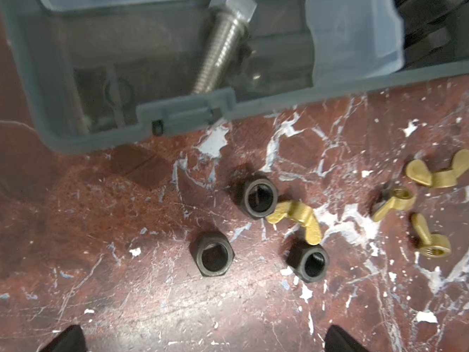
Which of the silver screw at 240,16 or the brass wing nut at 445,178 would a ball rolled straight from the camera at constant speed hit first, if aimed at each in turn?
the silver screw
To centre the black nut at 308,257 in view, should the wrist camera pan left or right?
right
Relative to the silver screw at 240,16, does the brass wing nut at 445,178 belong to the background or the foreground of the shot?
the background
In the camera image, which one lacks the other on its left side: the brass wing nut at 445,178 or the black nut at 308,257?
the black nut
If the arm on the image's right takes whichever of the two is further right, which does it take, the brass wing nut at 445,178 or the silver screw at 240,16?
the brass wing nut
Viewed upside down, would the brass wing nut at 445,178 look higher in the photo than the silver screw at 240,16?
yes
